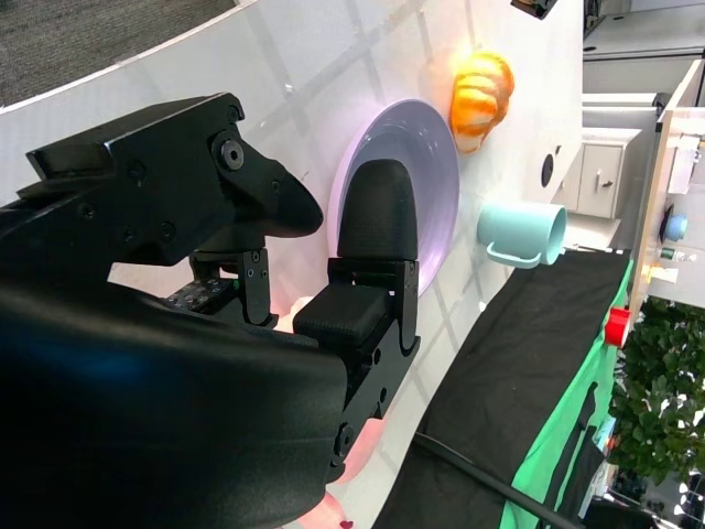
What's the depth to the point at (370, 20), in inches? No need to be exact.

14 in

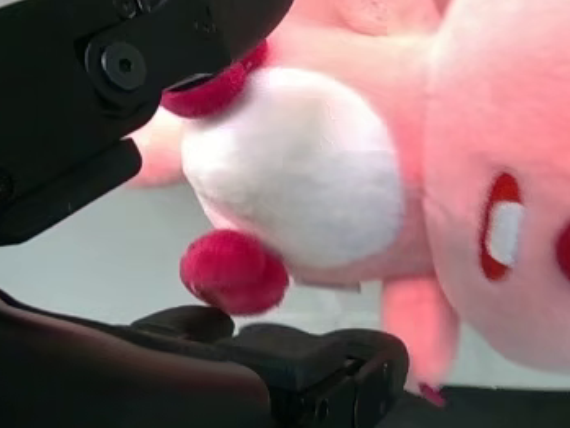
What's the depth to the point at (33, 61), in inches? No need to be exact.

3 in

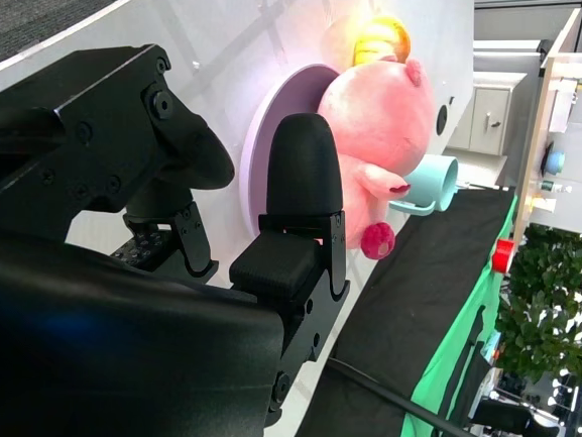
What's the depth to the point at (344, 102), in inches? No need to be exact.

14 in

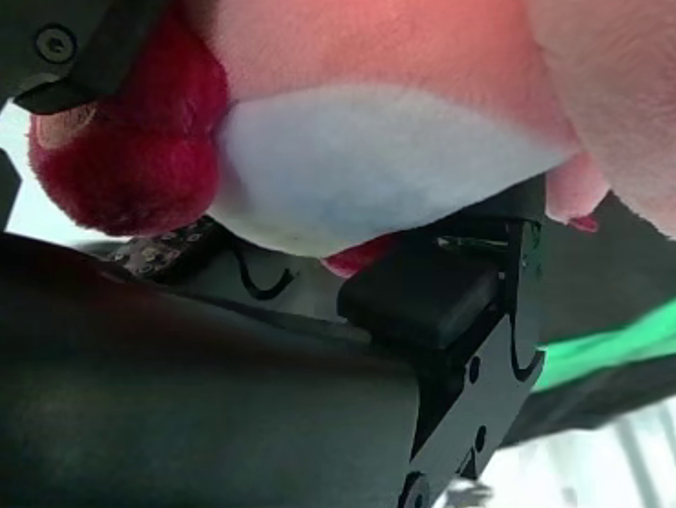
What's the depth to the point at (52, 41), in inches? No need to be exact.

3 in

